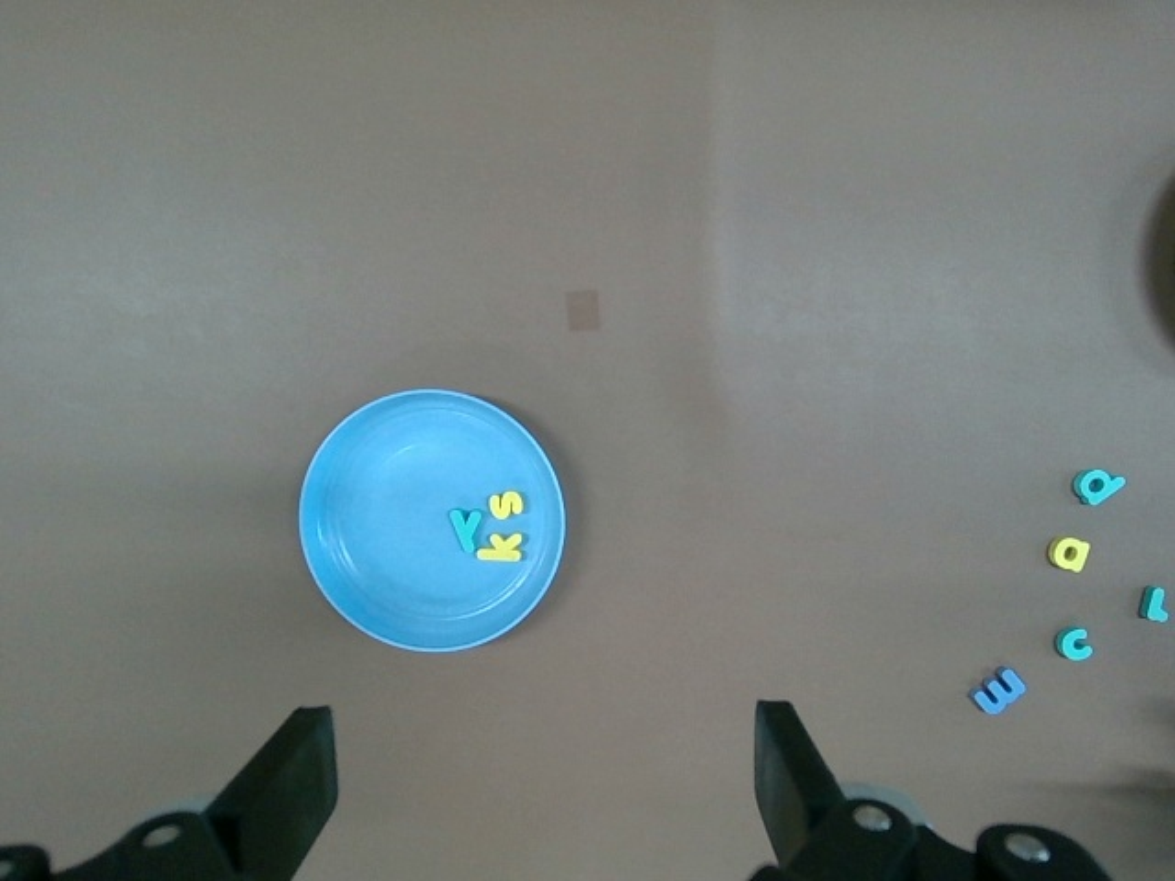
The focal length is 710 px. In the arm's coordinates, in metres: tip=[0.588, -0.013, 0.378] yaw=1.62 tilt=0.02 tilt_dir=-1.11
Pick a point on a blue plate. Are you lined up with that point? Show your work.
Blue plate: pixel (375, 549)
Spot straight below the gripper: (590, 481)
Error right in the picture: about -0.168 m
Error up in the picture: about -0.049 m
Picture right, in the arm's axes = (cos(yaw), sin(yaw)) = (cos(1.62), sin(1.62)) = (-0.049, 0.999)
Picture up, in the arm's axes = (-sin(yaw), cos(yaw)) = (-0.999, -0.049)
Move = error right * picture right + error up * picture up = -0.168 * (-0.049, 0.999) + (-0.049) * (-0.999, -0.049) = (0.057, -0.165) m
Target = tip + move = (0.588, -0.013) + (0.057, -0.165) = (0.645, -0.178) m
Distance to move = sqrt(0.057^2 + (-0.165)^2) = 0.175 m
Lined up (within 0.02 m)? 0.175 >= 0.02, so no
